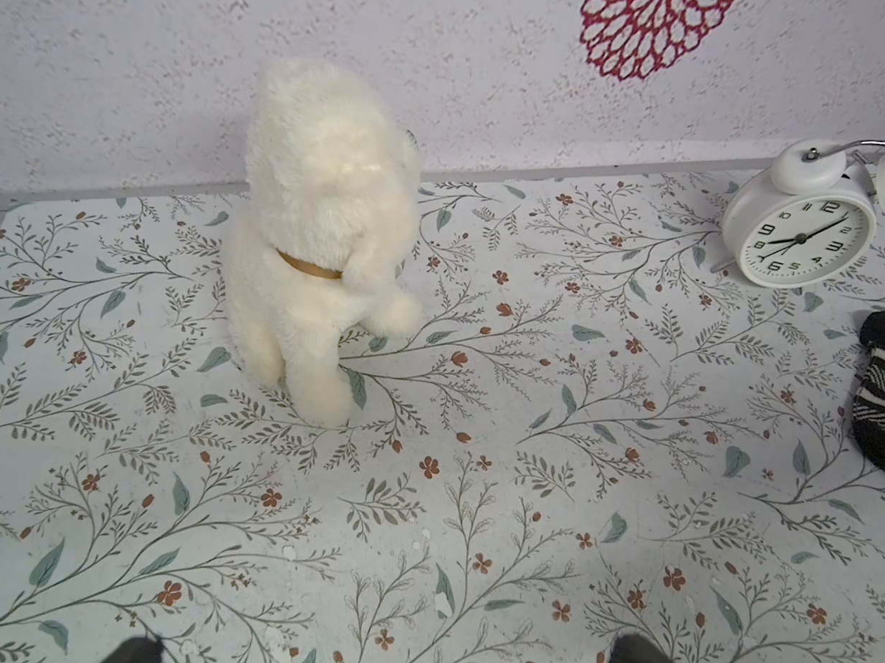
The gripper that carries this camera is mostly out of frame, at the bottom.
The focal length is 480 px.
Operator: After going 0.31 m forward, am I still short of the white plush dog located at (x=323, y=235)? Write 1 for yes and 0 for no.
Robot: 0
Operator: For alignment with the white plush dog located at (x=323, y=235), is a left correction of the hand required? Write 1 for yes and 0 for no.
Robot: 1
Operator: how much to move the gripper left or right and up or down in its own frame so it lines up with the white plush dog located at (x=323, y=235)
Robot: left 0.043 m and up 0.038 m
